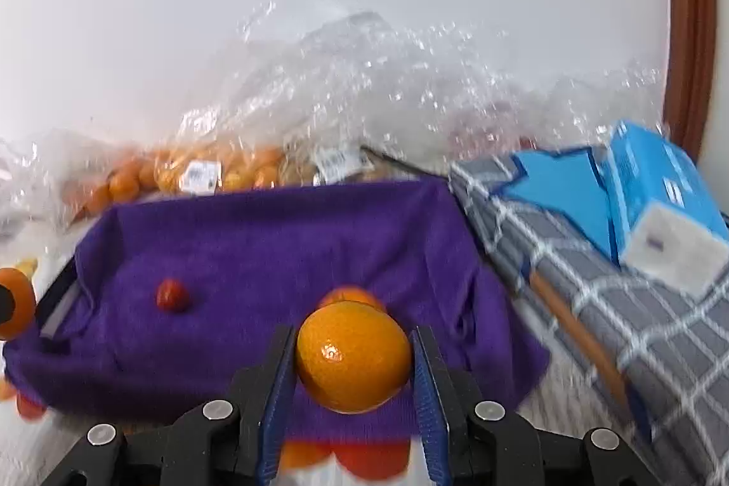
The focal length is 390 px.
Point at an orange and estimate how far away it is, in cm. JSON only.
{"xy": [354, 359], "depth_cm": 9.9}
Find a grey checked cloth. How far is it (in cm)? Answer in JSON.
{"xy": [679, 356], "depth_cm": 15.0}
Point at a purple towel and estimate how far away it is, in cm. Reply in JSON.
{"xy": [256, 259], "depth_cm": 31.1}
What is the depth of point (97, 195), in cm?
40.2
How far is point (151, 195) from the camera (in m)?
0.445
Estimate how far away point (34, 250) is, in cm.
36.0
